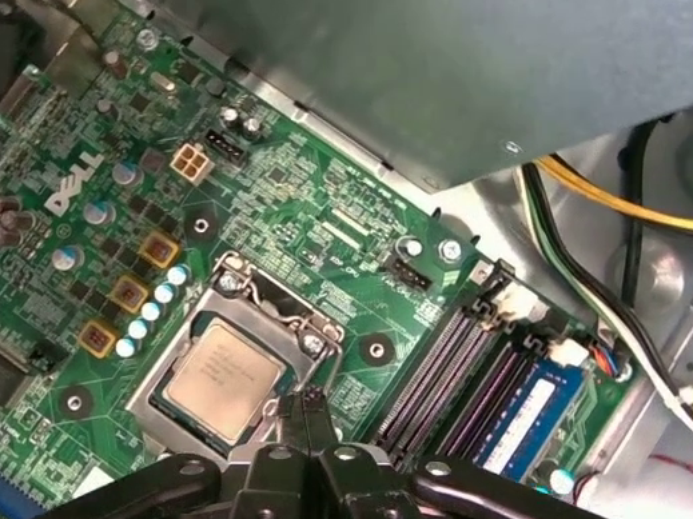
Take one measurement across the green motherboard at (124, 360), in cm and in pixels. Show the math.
Physical span ≈ 16.2 cm
Edge pixels: (31, 497), (289, 119)
Apparent span = √((289 − 31)² + (497 − 119)²) = 458 px
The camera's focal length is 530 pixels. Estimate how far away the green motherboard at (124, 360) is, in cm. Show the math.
Depth = focal length × physical span ÷ apparent span = 530 × 16.2 ÷ 458 = 18.7 cm
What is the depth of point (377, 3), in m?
0.107
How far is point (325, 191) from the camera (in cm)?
19.2
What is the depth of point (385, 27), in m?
0.113
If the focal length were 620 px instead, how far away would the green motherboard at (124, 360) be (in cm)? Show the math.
Depth = focal length × physical span ÷ apparent span = 620 × 16.2 ÷ 458 = 21.9 cm
